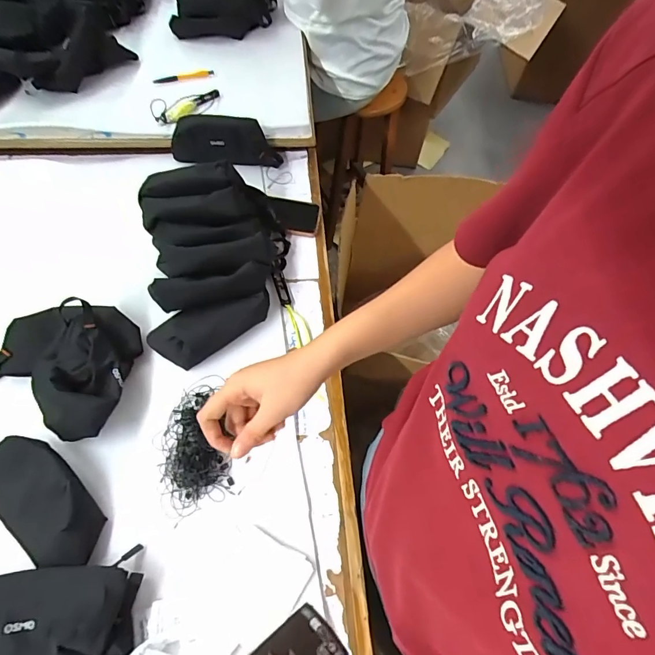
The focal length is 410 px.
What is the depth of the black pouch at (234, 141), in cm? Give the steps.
Edges: (172, 152), (283, 158)
Actual size ≈ 21.6 cm
Apparent size = sqrt((283 - 172)^2 + (158 - 152)^2) = 111 px
Depth = focal length * actual size / apparent size = 410 * 21.6 / 111 = 79.8 cm
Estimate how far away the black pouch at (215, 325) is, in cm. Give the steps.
Edges: (163, 357), (265, 289)
Actual size ≈ 18.6 cm
Apparent size = sqrt((265 - 163)^2 + (357 - 289)^2) = 123 px
Depth = focal length * actual size / apparent size = 410 * 18.6 / 123 = 62.0 cm
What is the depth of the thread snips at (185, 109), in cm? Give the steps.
Edges: (151, 110), (218, 98)
Actual size ≈ 13.9 cm
Apparent size = sqrt((218 - 151)^2 + (110 - 98)^2) = 68 px
Depth = focal length * actual size / apparent size = 410 * 13.9 / 68 = 83.8 cm
